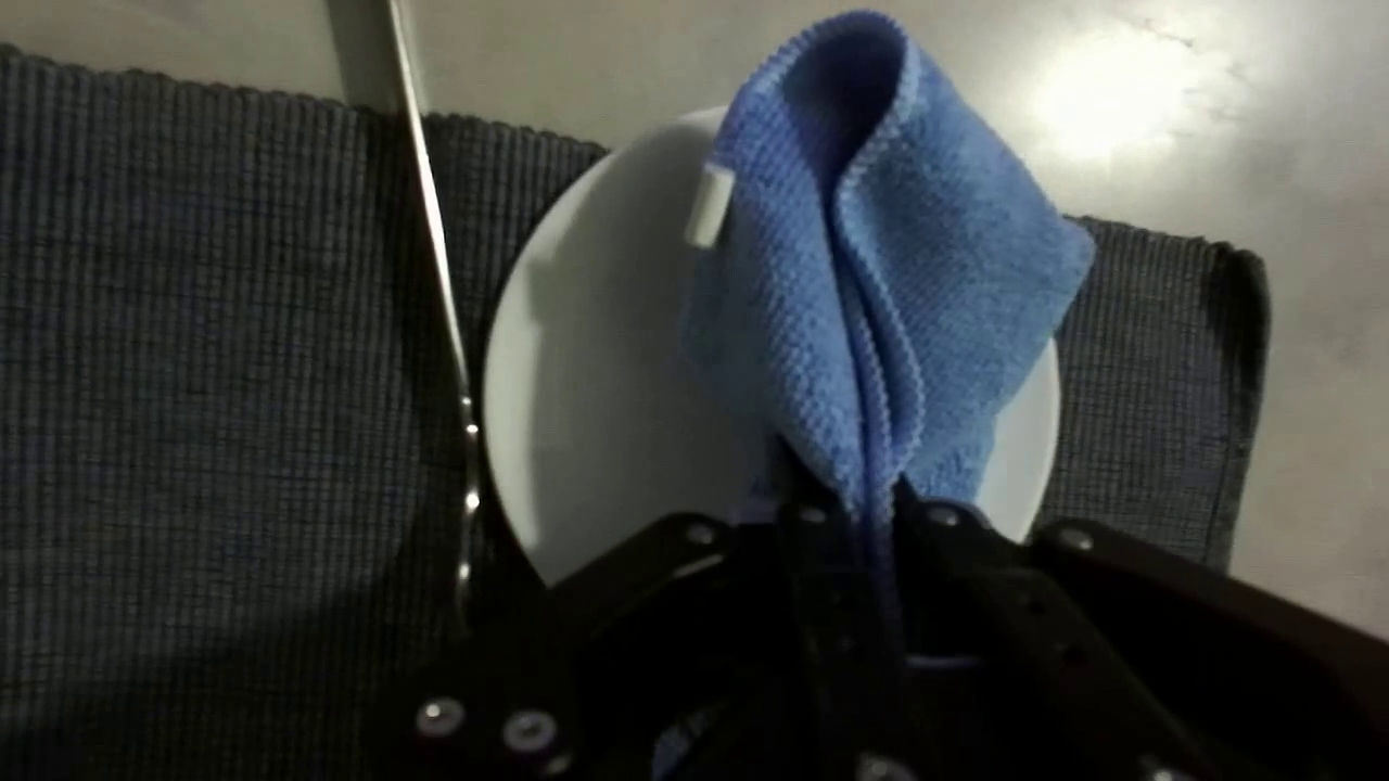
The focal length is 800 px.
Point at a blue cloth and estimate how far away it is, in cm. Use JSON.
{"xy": [890, 274], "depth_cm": 14.2}
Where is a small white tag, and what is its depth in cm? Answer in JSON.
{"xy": [716, 180], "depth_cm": 13.7}
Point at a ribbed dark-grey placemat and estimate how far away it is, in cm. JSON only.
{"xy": [229, 448], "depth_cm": 17.7}
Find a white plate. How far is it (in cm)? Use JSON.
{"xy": [620, 451], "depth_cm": 18.5}
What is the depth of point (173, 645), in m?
0.178
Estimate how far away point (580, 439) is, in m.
0.182
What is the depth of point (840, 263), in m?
0.139
